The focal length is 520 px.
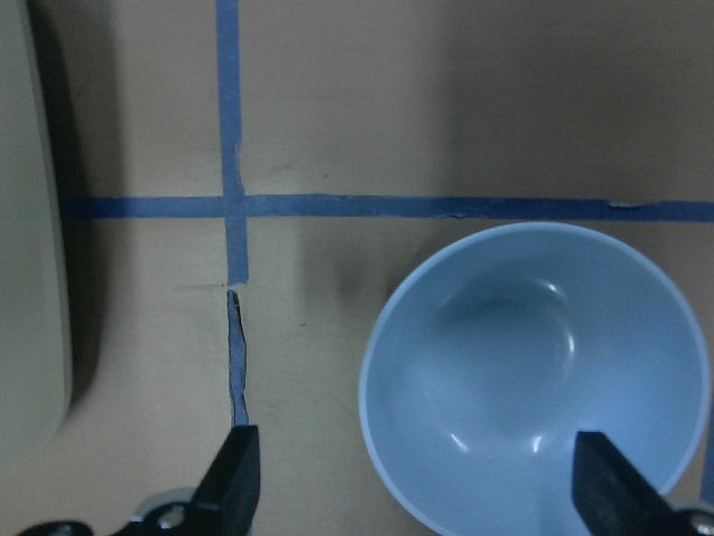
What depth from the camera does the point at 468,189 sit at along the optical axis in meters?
0.241

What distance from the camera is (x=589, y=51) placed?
0.230 meters

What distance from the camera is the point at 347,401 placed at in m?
0.261

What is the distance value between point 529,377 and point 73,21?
0.268m

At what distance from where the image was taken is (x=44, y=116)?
22.2cm

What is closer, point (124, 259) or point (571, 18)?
point (571, 18)

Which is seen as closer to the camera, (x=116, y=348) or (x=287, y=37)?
(x=287, y=37)

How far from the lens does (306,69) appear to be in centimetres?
23.4

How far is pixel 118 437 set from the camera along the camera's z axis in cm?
26.8

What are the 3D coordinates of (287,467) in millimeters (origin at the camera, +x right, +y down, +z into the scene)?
(-38, 102, 268)

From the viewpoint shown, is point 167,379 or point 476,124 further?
point 167,379

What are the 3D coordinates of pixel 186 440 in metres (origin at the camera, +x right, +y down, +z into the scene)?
(-0.089, 0.088, 0.267)

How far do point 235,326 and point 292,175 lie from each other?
7.9 centimetres

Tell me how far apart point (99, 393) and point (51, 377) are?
0.034m

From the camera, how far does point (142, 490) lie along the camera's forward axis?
27.3 centimetres

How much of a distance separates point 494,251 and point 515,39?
9.8 cm

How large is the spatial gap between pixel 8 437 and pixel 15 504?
0.095 metres

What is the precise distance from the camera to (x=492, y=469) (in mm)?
241

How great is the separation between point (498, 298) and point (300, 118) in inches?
4.83

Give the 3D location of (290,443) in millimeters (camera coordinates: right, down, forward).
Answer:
(-36, 89, 266)

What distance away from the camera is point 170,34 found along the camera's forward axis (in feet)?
0.765
